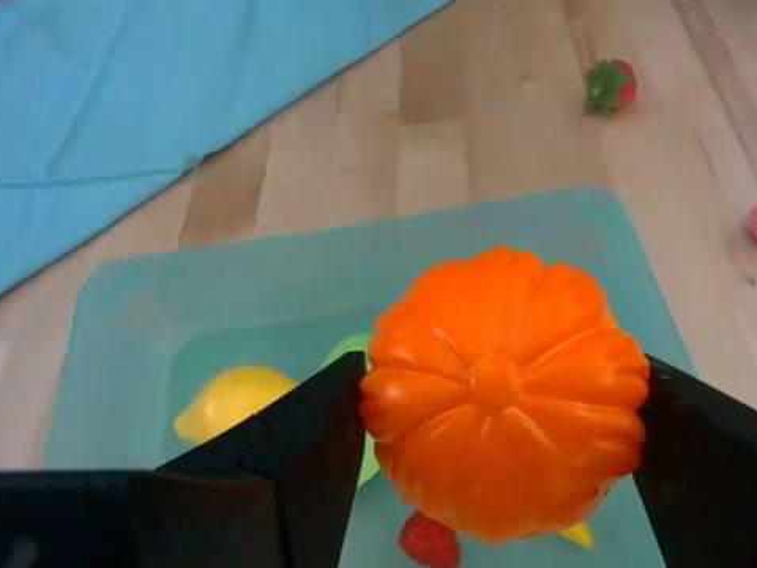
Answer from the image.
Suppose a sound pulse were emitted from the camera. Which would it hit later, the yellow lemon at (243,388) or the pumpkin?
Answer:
The yellow lemon.
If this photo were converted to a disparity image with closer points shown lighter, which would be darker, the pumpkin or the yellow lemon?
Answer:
The yellow lemon.
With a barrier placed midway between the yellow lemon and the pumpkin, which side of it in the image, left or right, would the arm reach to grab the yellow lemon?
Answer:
Left.
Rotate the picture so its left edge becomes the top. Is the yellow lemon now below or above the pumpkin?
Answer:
Above.
